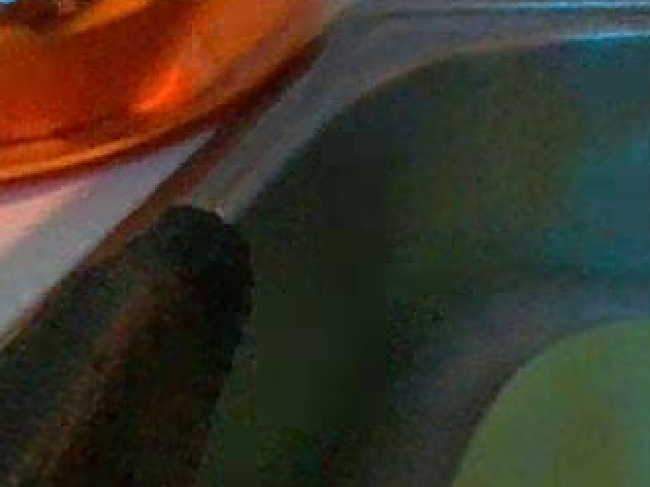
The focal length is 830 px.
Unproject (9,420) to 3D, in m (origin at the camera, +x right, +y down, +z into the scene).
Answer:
(-0.023, 0.013, 0.066)

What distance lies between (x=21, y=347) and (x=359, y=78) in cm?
31.0

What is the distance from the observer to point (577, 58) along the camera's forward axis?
14.57 inches

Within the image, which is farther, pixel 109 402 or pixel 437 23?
pixel 437 23

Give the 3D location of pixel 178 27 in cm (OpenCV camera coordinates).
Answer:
(-5.7, -8.5, 32.9)

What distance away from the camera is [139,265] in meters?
0.09

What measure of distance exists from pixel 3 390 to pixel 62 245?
233mm

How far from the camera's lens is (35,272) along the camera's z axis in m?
0.28

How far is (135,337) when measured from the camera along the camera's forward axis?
0.08m

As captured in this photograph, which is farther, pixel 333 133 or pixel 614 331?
pixel 614 331

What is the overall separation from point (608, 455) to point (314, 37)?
24.2 cm

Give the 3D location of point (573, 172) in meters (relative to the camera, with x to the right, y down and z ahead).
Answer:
(0.123, -0.035, 0.394)

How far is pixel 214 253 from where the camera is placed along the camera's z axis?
9.3cm

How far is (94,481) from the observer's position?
0.224 feet

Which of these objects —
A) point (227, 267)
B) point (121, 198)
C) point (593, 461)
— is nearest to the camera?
point (227, 267)

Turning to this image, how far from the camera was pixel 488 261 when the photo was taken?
0.41m

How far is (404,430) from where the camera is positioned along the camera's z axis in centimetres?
39.3

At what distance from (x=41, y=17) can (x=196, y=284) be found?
0.748 ft

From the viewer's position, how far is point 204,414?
9.0cm

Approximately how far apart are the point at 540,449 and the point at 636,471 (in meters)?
0.04

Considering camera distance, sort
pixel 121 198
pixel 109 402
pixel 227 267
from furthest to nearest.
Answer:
pixel 121 198 → pixel 227 267 → pixel 109 402

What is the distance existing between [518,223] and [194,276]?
0.34 metres
